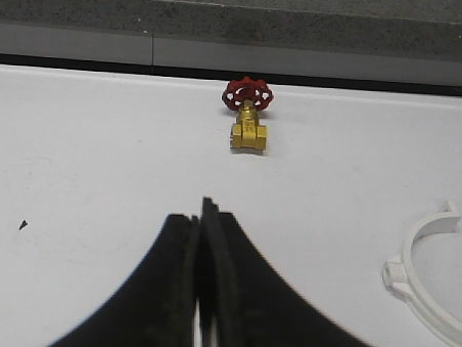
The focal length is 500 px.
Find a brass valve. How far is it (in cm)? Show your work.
Pixel: (245, 96)
Endpoints: (243, 147), (249, 78)
Apparent size = √((249 - 243)² + (147 - 78)²) = 69 px
Physical size ≈ 7.2 cm
Depth = focal length × physical size / apparent size = 500 × 7.2 / 69 = 52.2 cm
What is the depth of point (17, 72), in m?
0.57
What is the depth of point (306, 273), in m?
0.39
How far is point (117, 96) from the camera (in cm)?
55.0
